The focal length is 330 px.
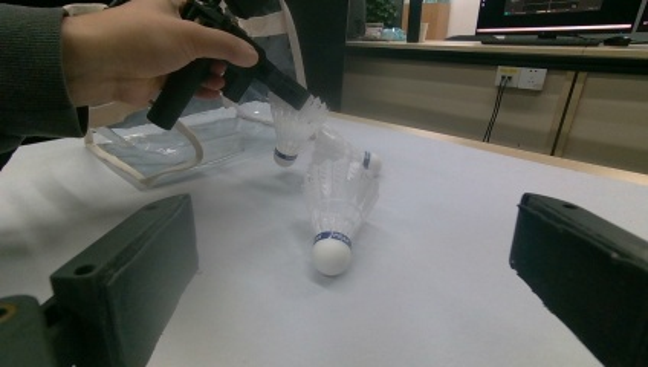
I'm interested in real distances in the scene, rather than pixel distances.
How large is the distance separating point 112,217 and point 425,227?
273mm

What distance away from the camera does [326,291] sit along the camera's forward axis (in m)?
0.210

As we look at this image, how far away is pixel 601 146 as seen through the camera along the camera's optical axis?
1.292 metres

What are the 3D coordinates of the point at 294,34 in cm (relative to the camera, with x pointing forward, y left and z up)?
(40.6, 3.6, 18.2)

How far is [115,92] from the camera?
0.251m

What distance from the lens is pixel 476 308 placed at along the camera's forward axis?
0.196 meters

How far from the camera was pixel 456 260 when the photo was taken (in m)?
0.236

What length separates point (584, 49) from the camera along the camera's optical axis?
1215mm

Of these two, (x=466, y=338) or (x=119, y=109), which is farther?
(x=119, y=109)

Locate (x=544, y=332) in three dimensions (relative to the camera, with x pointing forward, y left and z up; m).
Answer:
(0.180, -0.121, -0.082)

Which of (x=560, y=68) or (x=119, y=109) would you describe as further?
(x=560, y=68)

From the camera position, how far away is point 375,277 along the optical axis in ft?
0.727

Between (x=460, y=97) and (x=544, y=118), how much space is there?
14.16 inches

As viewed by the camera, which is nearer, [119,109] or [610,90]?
[119,109]

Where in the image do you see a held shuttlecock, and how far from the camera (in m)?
[288,133], 0.334 m

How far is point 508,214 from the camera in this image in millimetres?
293

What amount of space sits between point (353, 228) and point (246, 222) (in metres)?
0.102

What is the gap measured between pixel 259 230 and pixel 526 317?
0.194 metres
